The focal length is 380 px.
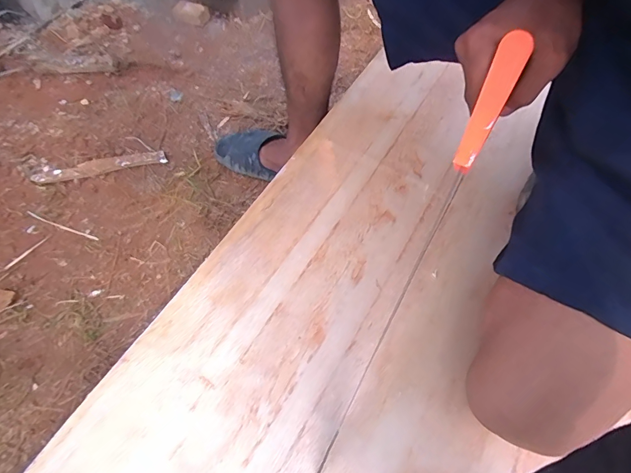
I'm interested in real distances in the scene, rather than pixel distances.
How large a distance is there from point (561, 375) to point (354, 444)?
203 mm

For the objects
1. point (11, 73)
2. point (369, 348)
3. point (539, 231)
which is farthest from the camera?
point (11, 73)

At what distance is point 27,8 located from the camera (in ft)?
3.703

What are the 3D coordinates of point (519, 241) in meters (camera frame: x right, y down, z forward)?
(0.197, 0.005, 0.367)

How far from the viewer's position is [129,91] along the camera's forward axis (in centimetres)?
98.0

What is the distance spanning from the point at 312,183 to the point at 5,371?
56.5 cm

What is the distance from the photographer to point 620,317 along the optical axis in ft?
0.961

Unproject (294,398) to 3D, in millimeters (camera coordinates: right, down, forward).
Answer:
(-23, 174, 406)

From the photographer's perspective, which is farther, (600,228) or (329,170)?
(329,170)

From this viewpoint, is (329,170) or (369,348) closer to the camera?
(369,348)

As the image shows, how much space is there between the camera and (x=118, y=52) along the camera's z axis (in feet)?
3.517

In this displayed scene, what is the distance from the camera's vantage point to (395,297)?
478mm

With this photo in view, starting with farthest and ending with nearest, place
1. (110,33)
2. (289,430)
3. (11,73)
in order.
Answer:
(110,33) → (11,73) → (289,430)

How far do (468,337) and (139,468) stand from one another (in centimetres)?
38.0

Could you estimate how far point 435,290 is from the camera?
488 mm

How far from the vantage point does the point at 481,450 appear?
38.8 centimetres

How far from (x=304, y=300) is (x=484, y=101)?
296 mm

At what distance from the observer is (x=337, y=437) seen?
15.26 inches

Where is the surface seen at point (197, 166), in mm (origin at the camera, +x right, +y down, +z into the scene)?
(-266, -158, 848)

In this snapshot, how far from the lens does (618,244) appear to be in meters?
0.303

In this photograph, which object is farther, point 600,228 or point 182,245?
point 182,245

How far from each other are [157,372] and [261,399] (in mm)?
118

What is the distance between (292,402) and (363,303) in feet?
0.472
